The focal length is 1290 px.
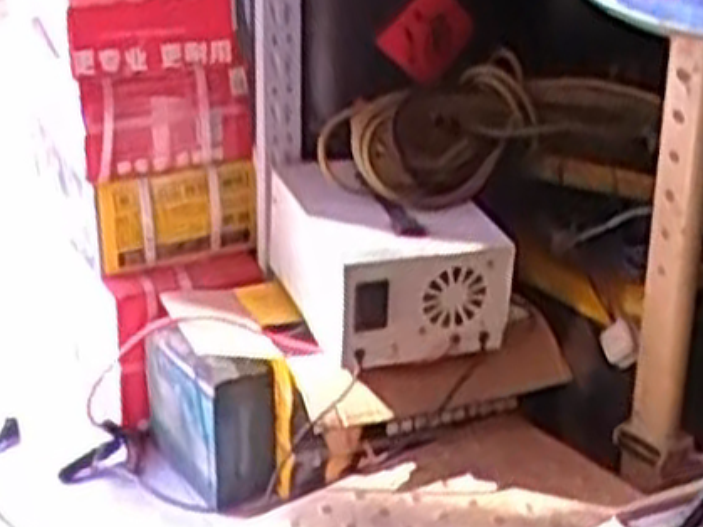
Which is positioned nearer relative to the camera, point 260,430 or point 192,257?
point 260,430

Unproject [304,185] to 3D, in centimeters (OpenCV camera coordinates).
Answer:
(-5.4, -8.9, 148.0)

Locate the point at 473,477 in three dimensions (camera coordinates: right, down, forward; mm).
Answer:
(128, 224, 1353)

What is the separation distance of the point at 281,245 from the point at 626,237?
422mm

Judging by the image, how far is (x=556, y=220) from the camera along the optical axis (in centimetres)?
147.2

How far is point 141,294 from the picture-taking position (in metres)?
1.502

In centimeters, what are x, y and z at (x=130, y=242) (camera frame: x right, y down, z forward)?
(-26.5, -2.5, 156.0)

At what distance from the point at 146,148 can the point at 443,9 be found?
1.303ft

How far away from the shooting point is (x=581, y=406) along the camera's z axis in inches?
57.97

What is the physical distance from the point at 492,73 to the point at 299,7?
0.237 meters

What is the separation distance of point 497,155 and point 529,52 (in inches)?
6.27

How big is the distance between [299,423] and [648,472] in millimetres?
386

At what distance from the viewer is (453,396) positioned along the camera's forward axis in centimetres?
142.5

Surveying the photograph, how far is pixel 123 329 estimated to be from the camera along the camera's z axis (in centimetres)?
149.6

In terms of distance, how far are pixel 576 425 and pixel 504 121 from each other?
35.8cm

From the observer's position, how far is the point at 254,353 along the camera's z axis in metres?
1.428

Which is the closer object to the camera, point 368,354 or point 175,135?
point 368,354

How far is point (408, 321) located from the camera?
1.358m

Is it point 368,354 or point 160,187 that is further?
point 160,187

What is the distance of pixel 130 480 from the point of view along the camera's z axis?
4.958 feet

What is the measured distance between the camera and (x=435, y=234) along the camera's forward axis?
137.2cm
